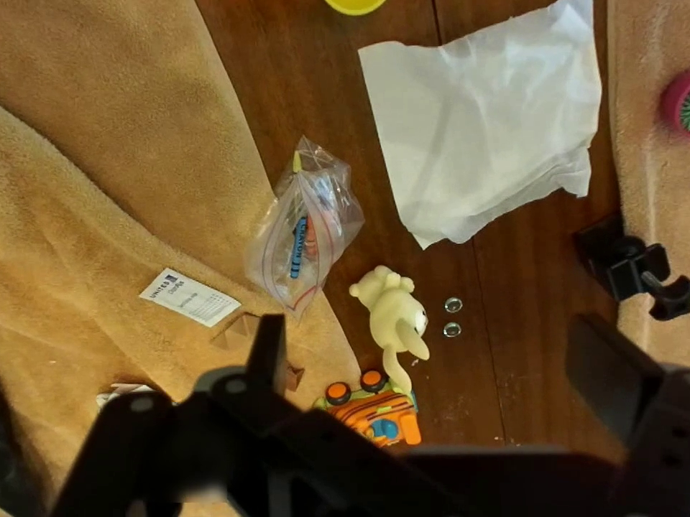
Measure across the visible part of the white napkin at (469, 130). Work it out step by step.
Actual size ≈ 19.1 cm
Edges: (383, 151), (599, 100)
Apparent size = √((599 − 383)² + (151 − 100)²) = 222 px
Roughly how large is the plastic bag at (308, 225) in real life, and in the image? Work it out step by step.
Actual size ≈ 13.6 cm
Edges: (273, 296), (341, 161)
Apparent size = √((341 − 273)² + (296 − 161)²) = 151 px
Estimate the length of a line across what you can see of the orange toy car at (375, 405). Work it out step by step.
Actual size ≈ 11.4 cm
Edges: (338, 383), (421, 434)
Apparent size = √((421 − 338)² + (434 − 383)²) = 97 px
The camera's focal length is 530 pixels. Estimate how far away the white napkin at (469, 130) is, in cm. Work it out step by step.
Distance = focal length × actual size / apparent size = 530 × 19.1 / 222 = 45.6 cm
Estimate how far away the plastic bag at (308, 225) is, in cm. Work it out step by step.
Distance = focal length × actual size / apparent size = 530 × 13.6 / 151 = 47.7 cm
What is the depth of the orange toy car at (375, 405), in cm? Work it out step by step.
Distance = focal length × actual size / apparent size = 530 × 11.4 / 97 = 62.3 cm
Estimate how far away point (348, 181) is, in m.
0.481
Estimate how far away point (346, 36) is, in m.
0.427
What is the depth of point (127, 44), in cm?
40.7
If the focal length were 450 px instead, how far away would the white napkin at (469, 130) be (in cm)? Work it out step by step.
Distance = focal length × actual size / apparent size = 450 × 19.1 / 222 = 38.7 cm
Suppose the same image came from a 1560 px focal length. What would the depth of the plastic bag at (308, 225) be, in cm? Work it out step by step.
Distance = focal length × actual size / apparent size = 1560 × 13.6 / 151 = 140.5 cm
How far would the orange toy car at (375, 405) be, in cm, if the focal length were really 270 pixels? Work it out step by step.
Distance = focal length × actual size / apparent size = 270 × 11.4 / 97 = 31.7 cm
